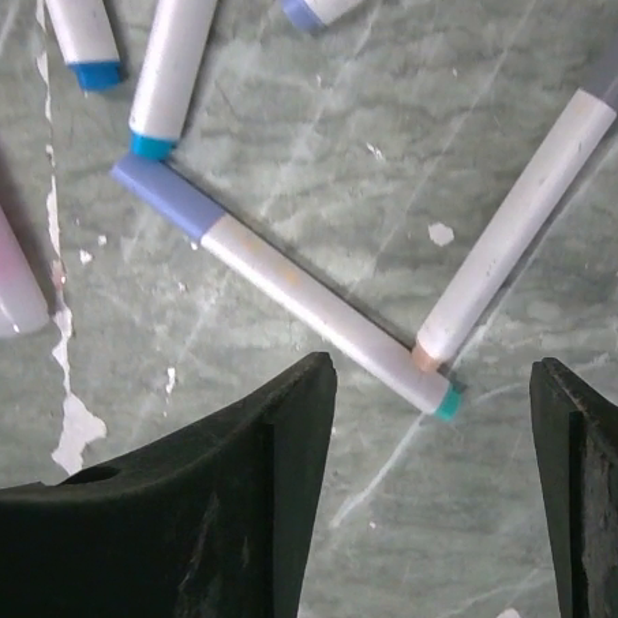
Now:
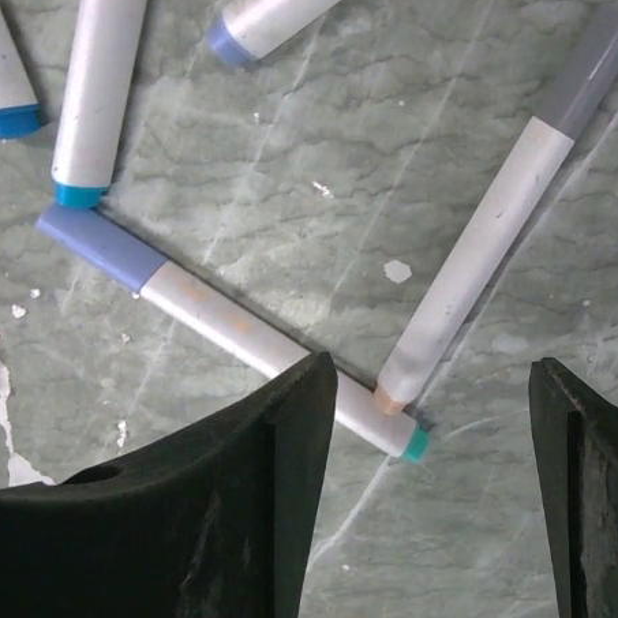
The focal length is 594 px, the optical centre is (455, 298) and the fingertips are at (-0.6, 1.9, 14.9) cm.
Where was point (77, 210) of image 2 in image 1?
[148, 161]
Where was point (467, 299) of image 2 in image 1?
[505, 265]
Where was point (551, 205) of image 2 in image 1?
[591, 176]
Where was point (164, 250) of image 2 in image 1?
[224, 204]
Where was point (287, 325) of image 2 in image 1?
[333, 281]
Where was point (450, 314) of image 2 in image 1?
[488, 279]
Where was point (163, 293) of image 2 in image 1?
[220, 244]
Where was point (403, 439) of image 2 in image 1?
[437, 398]
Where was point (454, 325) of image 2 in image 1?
[491, 290]
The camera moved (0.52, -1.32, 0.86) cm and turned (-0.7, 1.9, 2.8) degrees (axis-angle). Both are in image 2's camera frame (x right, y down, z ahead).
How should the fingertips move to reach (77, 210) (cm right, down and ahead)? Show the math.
Same point in image 1: (148, 161)
Lens distortion: small
Corrected for the turn = (148, 161) rotated by (0.7, -1.9, -2.8) degrees = (115, 167)
Disparity in y = 167 - 210 = -43 px
Pixels from centre = 167 - 298 = -131 px
Depth = (focal length * move down - pixels from centre * move ahead) / disparity = (594 * (-1.32) - (-131) * 0.86) / (-43) = (-784.08 - (-112.66)) / (-43) = -671.42 / (-43) = 15.6 cm
Right of the camera ~ -10.1 cm
Down from the camera ~ -2.3 cm
Offset = (right, down, depth) - fingertips = (-10.1, -2.3, 15.6) - (-0.6, 1.9, 14.9) = (-9.5, -4.2, 0.7) cm
If I closed now, would that point be between the fingertips? no
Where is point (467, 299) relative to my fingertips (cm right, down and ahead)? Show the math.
Same point in image 1: (505, 265)
Lens distortion: small
Corrected for the turn = (505, 265) rotated by (0.7, -1.9, -2.8) degrees = (483, 256)
Disparity in y = 256 - 299 = -43 px
Pixels from centre = 256 - 298 = -42 px
Depth = (focal length * move down - pixels from centre * move ahead) / disparity = (594 * (-1.32) - (-42) * 0.86) / (-43) = (-784.08 - (-36.12)) / (-43) = -747.96 / (-43) = 17.4 cm
Right of the camera = (x - centre x) * depth / focal length = (467 - 455) * 17.4 / 594 = 0.4 cm
Down from the camera = (y - centre y) * depth / focal length = (299 - 298) * 17.4 / 594 = 0.0 cm
Offset = (right, down, depth) - fingertips = (0.4, 0.0, 17.4) - (-0.6, 1.9, 14.9) = (1.0, -1.9, 2.5) cm
If I closed now, would that point be between the fingertips? no
